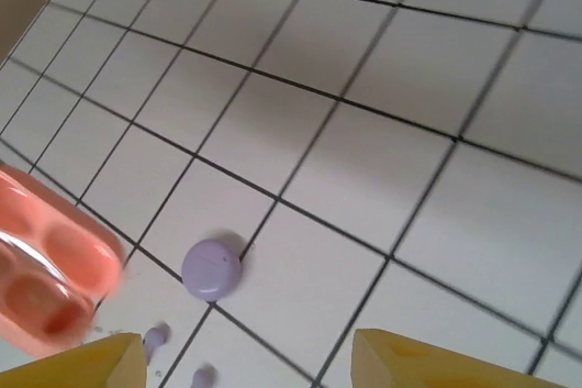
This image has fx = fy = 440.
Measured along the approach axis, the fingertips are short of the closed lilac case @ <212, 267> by 21 centimeters.
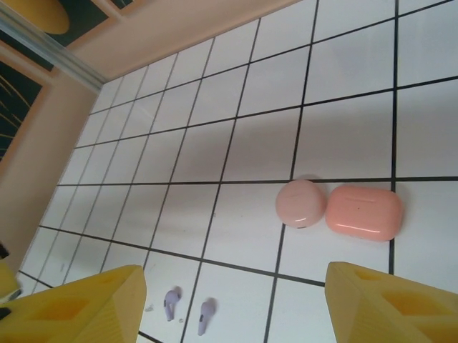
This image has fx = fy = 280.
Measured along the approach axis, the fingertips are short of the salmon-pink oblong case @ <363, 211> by 13 centimeters.
